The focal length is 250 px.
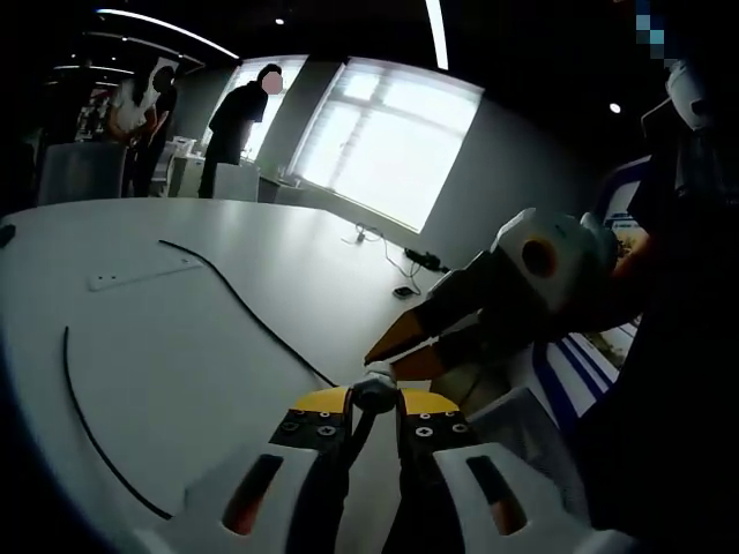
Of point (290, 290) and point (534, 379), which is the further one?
point (534, 379)

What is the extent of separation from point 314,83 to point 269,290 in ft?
10.337

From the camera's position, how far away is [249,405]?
25.4 cm

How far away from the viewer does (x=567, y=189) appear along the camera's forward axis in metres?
1.650

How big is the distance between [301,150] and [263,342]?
9.393 ft

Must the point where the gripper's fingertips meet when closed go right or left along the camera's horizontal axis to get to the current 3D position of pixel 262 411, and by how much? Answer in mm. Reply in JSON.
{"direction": "left", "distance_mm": 147}

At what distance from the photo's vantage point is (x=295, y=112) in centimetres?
247.1

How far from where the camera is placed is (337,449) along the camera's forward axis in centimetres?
6.4

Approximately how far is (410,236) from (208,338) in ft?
6.995

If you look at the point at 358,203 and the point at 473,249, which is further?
the point at 358,203

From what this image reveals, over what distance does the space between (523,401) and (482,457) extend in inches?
11.85

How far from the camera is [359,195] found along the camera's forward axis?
245.7 centimetres

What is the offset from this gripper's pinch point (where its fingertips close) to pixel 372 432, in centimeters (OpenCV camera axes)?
(-0.7, 16.2, 18.7)

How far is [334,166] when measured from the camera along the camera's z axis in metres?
2.489

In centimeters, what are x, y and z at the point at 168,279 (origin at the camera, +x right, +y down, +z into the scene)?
(-42.0, 0.1, 36.4)

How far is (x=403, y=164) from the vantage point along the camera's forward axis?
2236 mm

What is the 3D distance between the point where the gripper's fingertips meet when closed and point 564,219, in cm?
15.7

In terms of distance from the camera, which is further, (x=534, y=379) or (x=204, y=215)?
(x=534, y=379)

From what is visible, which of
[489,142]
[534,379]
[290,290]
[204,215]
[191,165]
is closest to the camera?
[290,290]

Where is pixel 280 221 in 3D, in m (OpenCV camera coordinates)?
(-0.476, -0.295, 1.141)

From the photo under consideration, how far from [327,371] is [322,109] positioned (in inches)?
120.41

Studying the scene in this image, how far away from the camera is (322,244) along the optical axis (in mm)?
1083

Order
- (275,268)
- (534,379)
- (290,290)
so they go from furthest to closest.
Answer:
1. (534,379)
2. (275,268)
3. (290,290)

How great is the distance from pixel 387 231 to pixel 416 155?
83.4 cm

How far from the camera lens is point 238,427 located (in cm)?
21.7

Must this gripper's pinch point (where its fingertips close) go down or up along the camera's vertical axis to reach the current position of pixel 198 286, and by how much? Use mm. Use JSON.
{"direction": "up", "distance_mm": 44}

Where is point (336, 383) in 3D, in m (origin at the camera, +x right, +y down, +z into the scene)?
(-0.062, 0.170, 0.368)
